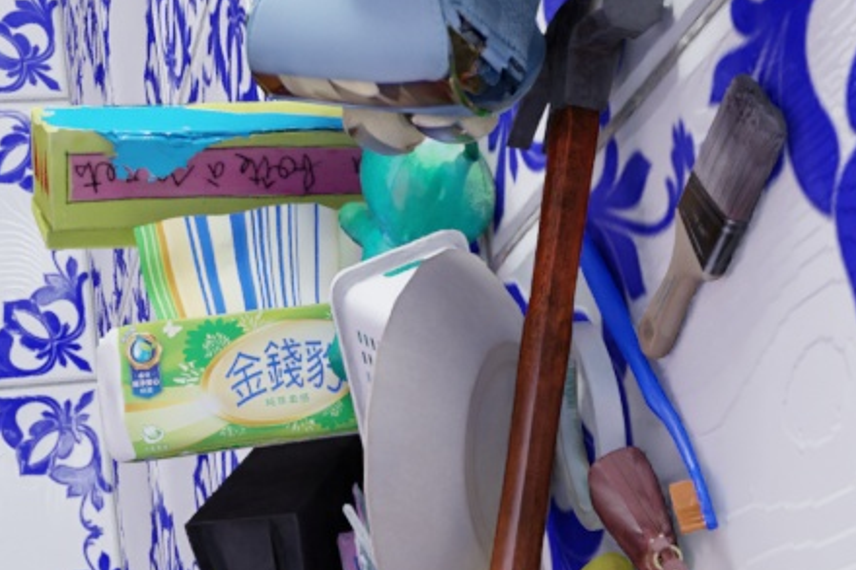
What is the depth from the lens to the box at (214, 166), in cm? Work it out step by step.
Edge pixels: (32, 179), (358, 169)
Physical size parallel to the image plane ≈ 20.5 cm
Size in the image = √((358 − 32)² + (179 − 169)²) = 326 px
Focal length ≈ 1790 px
Depth = focal length × physical size / size in the image = 1790 × 20.5 / 326 = 112.6 cm
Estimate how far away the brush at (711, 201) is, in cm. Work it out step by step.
Edge pixels: (767, 93), (643, 353)
Physical size parallel to the image plane ≈ 11.0 cm
Size in the image = √((767 − 643)² + (353 − 93)²) = 288 px
Depth = focal length × physical size / size in the image = 1790 × 11.0 / 288 = 68.4 cm
